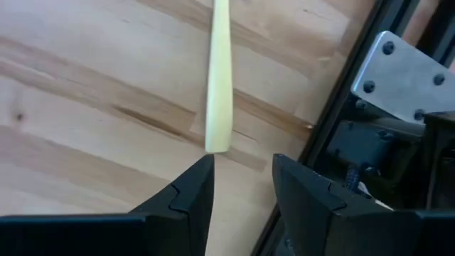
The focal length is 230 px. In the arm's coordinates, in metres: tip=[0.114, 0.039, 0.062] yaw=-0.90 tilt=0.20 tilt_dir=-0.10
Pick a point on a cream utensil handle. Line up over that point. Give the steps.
Cream utensil handle: at (218, 121)
Where the gripper would land: (227, 130)
Error right in the image ≈ -0.007 m
Error up in the image ≈ 0.007 m
Image right, in the arm's axes = (cos(yaw), sin(yaw)) = (cos(-0.90), sin(-0.90)) = (0.622, -0.783)
Image up, in the arm's axes = (-sin(yaw), cos(yaw)) = (0.783, 0.622)
Move = error right × image right + error up × image up = -0.007 × (0.622, -0.783) + 0.007 × (0.783, 0.622) = (0.001, 0.010) m
New position = tip + move = (0.114, 0.039) + (0.001, 0.010) = (0.115, 0.049) m
Length of the move = √(0.001² + 0.010²) = 0.010 m
Lined up already (within 0.02 m)? 0.010 < 0.02, so yes
